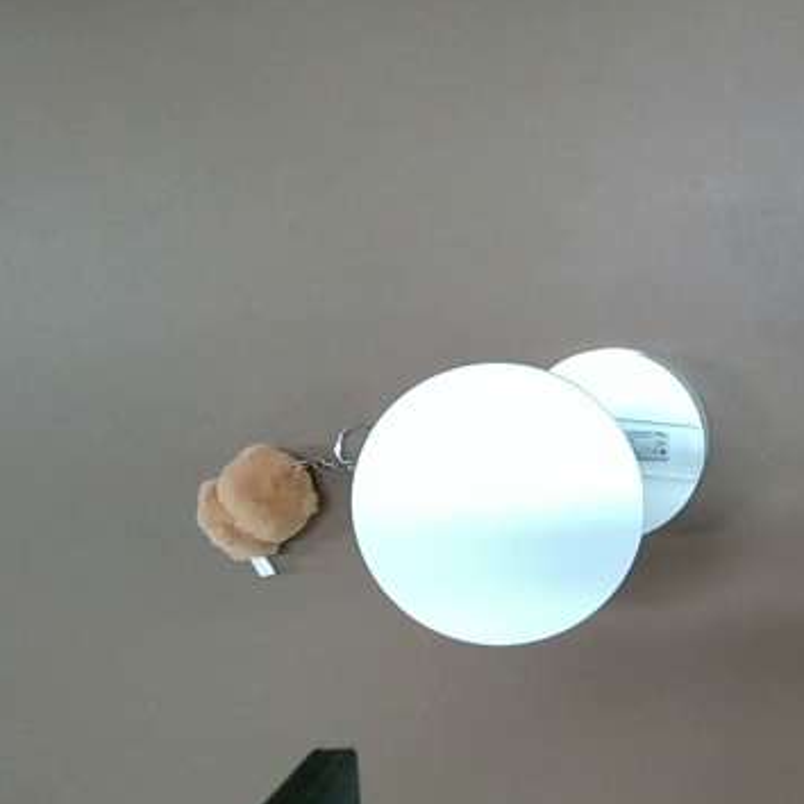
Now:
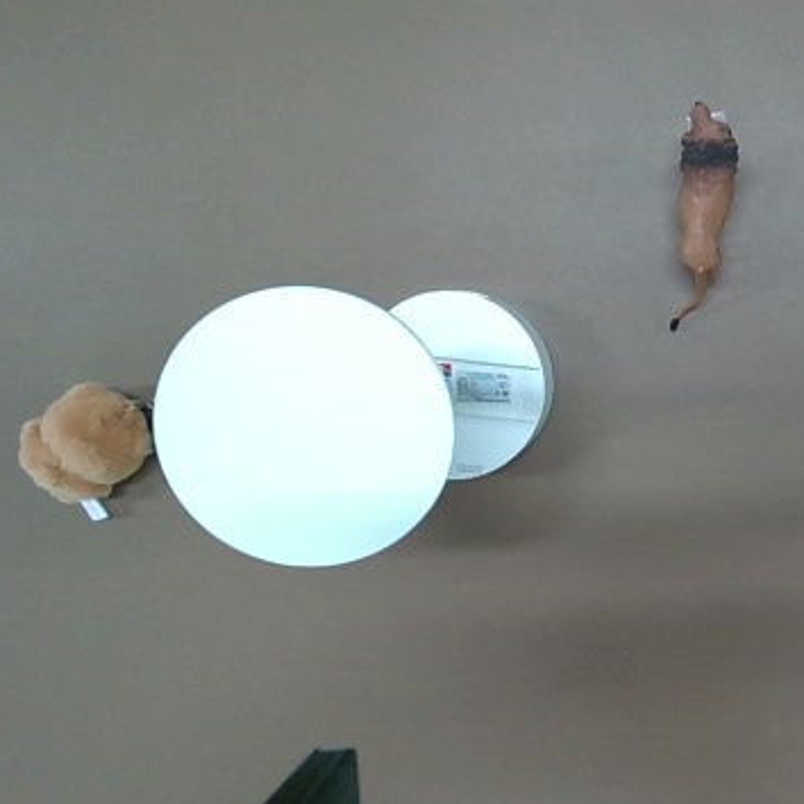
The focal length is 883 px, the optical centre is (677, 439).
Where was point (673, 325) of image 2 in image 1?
out of view
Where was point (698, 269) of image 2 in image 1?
out of view
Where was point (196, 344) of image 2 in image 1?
[393, 424]
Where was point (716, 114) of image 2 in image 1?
out of view
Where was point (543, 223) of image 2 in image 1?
[699, 278]
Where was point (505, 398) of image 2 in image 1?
[663, 457]
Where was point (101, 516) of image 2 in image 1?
[268, 573]
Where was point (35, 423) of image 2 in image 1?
[212, 484]
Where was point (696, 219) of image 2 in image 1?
out of view
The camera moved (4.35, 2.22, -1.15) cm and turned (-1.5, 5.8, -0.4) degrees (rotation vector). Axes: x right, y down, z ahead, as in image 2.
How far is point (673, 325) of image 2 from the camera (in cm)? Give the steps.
Same point in image 1: out of view, so can't triangulate
Estimated depth ≈ 56.9 cm
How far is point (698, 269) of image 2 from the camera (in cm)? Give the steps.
Same point in image 1: out of view, so can't triangulate
Estimated depth ≈ 52.9 cm
